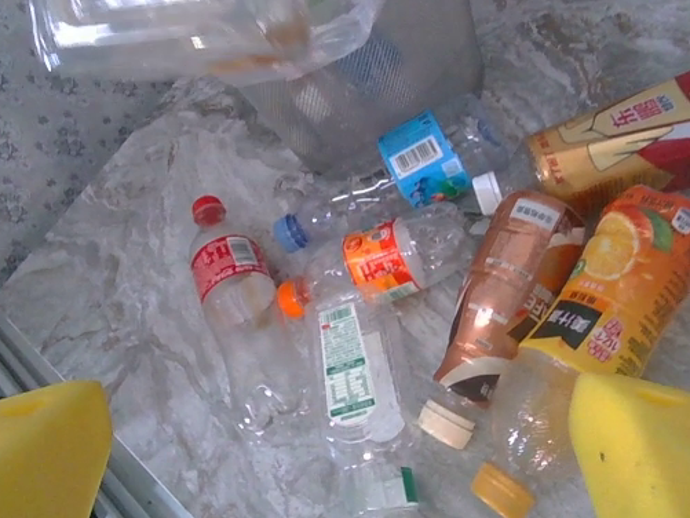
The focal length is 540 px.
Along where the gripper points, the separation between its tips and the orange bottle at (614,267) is 18.6 cm.
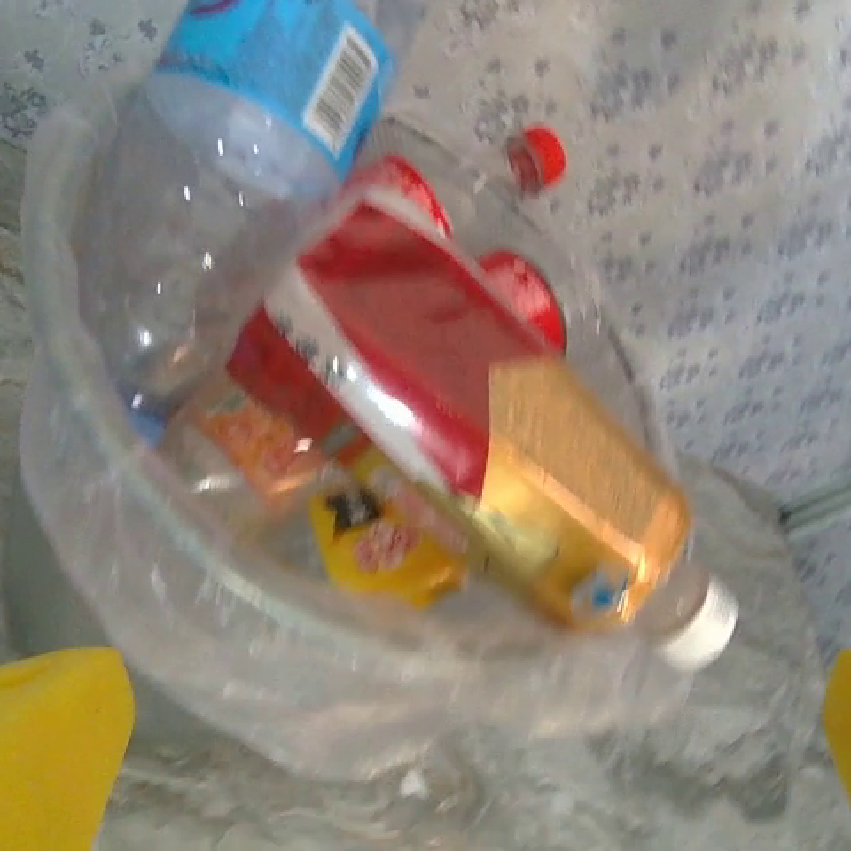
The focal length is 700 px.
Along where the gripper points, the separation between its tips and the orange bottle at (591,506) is 10.1 cm.
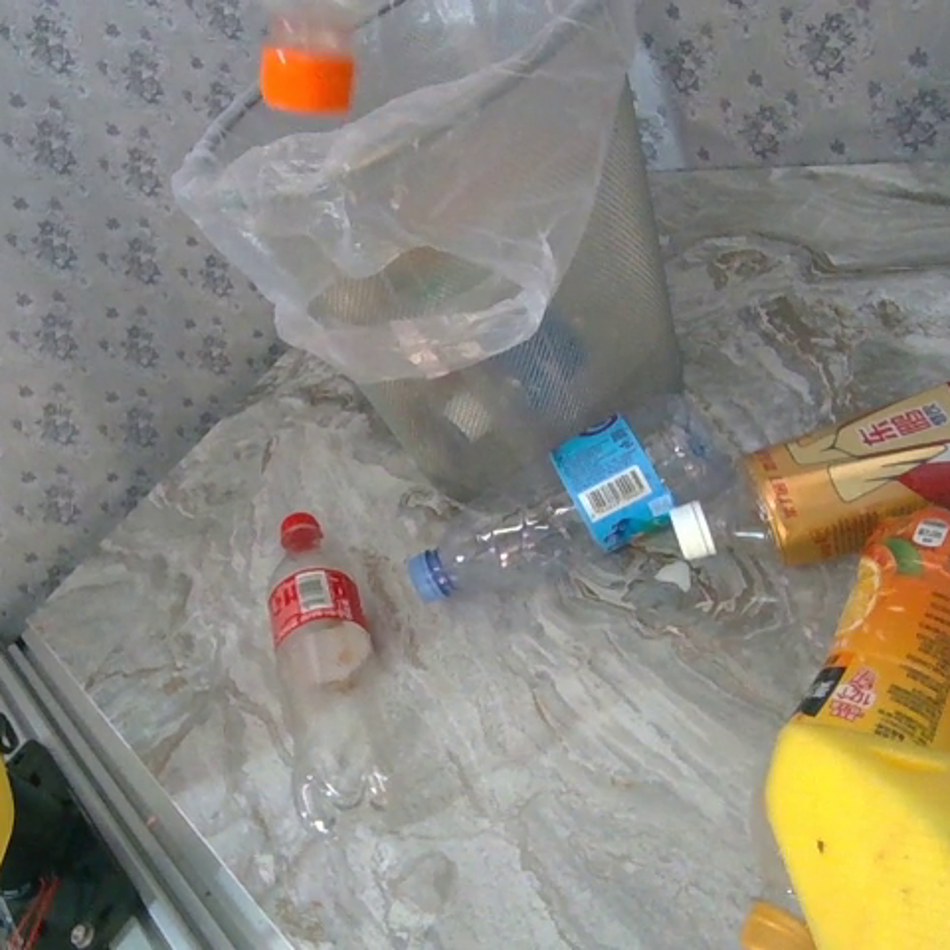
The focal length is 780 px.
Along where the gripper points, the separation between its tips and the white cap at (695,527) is 29.4 cm.
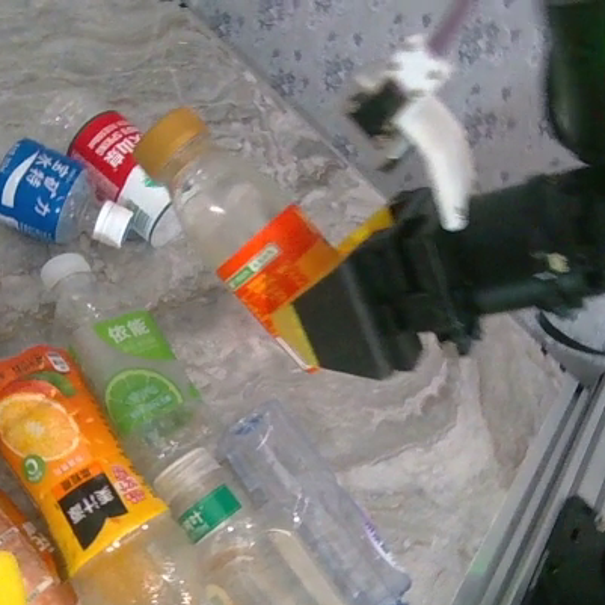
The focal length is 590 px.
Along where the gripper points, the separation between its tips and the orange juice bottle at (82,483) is 18.8 cm.
